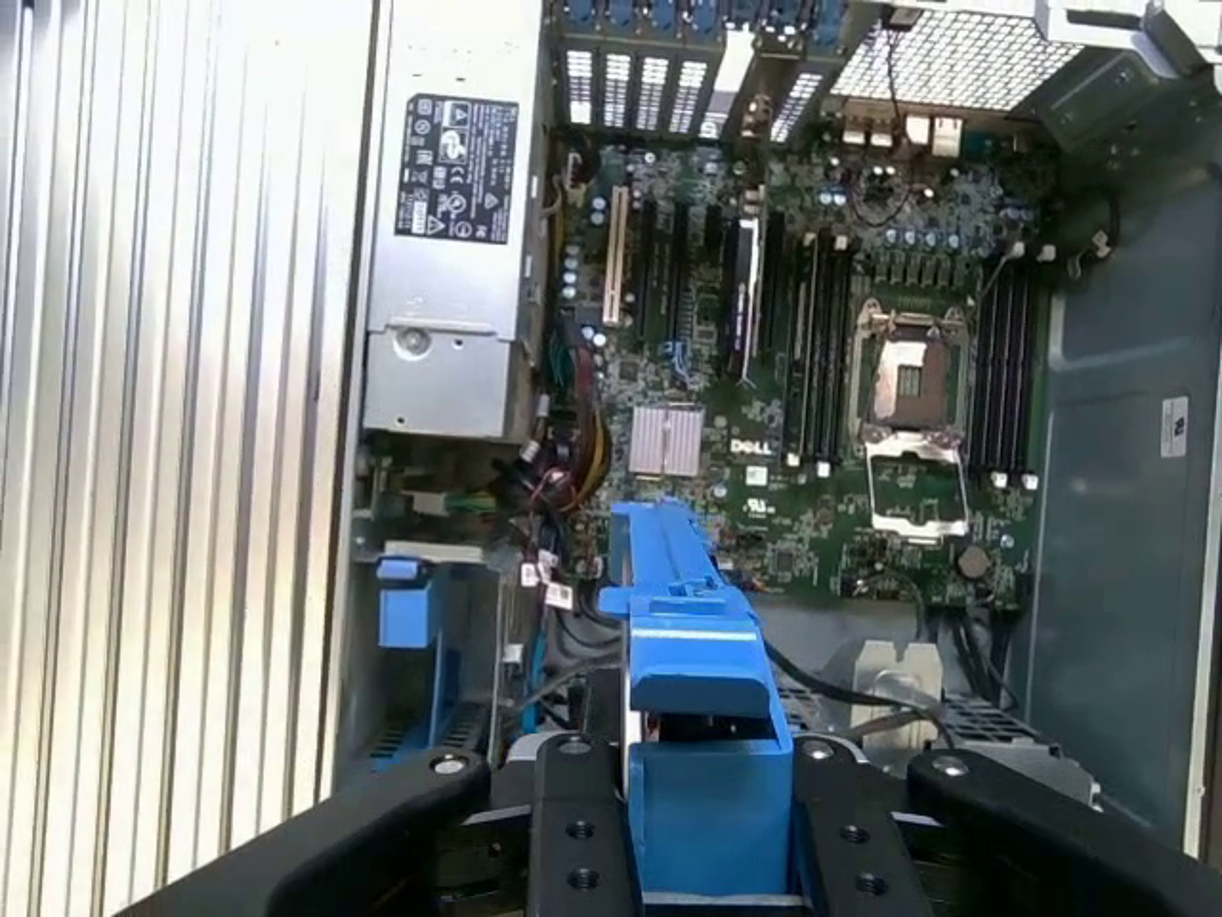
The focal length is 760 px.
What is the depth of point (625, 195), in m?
0.475
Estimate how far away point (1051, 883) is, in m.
0.096
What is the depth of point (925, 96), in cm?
44.5
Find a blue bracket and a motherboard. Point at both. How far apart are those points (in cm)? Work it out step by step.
Blue bracket: pixel (707, 801), depth ≈ 10.5 cm
Motherboard: pixel (812, 325), depth ≈ 48.3 cm
Gap in the image plane ≈ 18.0 cm
Depth gap = 48.3 - 10.5 = 37.8 cm
Total distance = √(gap in the image plane² + depth gap²) = √(18.0² + 37.8²) = 41.9 cm
